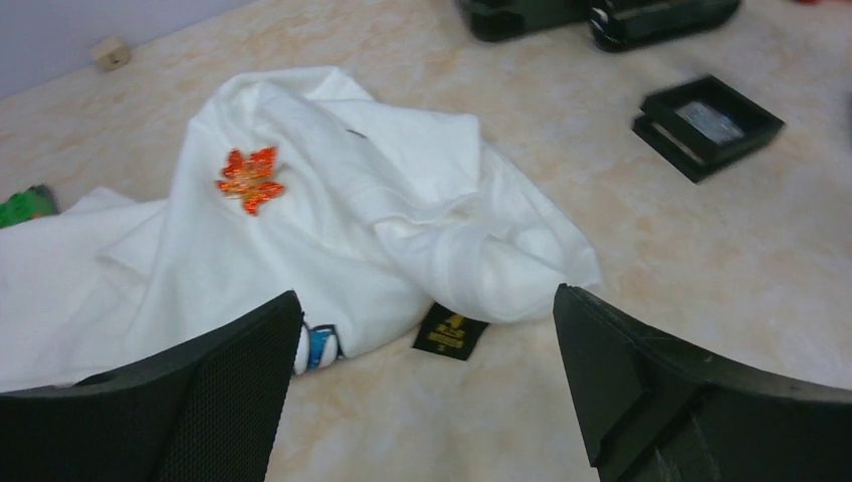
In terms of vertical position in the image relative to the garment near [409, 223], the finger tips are further down.
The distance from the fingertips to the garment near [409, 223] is 11.2 cm.
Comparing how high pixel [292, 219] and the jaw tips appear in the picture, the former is higher.
